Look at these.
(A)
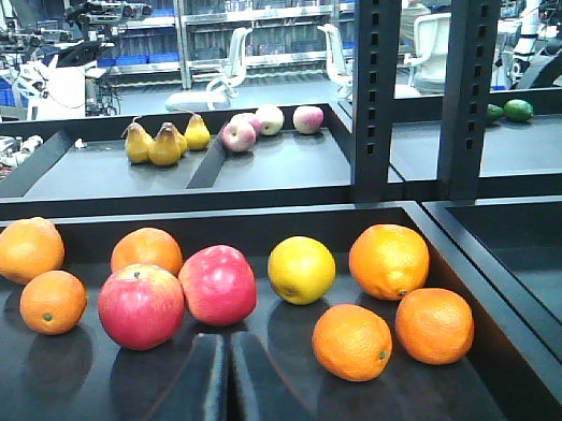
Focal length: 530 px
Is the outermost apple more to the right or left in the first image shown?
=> left
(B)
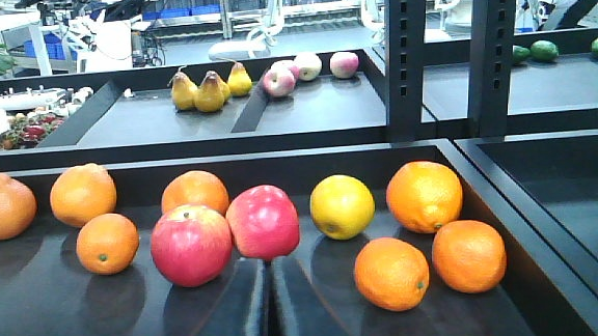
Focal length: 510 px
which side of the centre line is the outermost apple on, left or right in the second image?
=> left
